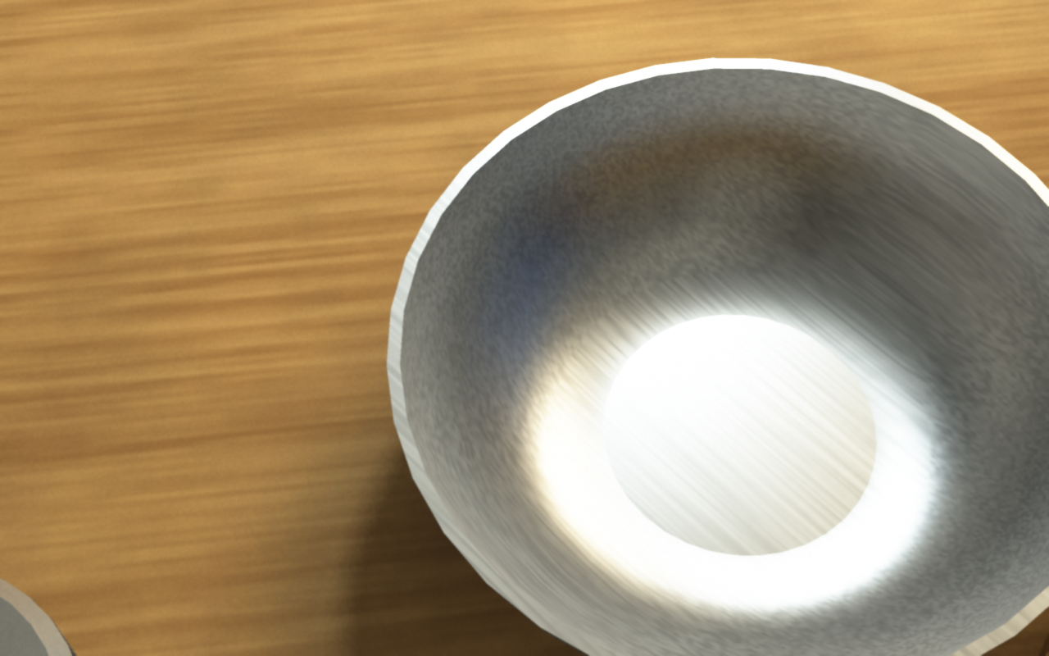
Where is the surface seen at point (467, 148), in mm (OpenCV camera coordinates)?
(-16, -51, 458)

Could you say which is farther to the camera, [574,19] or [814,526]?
[574,19]

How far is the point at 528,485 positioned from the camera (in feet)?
1.281

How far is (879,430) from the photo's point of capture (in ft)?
1.328

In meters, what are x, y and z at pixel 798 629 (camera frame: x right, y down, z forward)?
(0.063, 0.069, 0.370)

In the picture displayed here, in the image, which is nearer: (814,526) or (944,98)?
(814,526)

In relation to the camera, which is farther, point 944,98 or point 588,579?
point 944,98

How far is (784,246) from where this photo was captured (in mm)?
428

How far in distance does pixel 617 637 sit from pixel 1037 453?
0.361ft

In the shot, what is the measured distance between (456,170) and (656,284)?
6.9 cm

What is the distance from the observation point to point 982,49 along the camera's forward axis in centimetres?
47.5

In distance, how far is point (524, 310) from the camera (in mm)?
412

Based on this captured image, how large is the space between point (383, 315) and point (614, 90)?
8.5 centimetres

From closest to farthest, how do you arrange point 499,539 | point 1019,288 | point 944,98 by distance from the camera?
point 499,539, point 1019,288, point 944,98

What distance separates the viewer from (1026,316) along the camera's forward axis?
397 mm

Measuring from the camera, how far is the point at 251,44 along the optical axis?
0.479 meters

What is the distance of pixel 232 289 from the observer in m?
0.434

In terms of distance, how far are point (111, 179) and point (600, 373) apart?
0.494 ft

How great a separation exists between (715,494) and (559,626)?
7.7 cm

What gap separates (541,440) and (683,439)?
3.6 centimetres

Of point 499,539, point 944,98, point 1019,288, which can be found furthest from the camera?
point 944,98

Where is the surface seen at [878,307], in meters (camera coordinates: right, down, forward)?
(0.092, -0.005, 0.420)

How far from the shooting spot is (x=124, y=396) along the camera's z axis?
41.7 cm
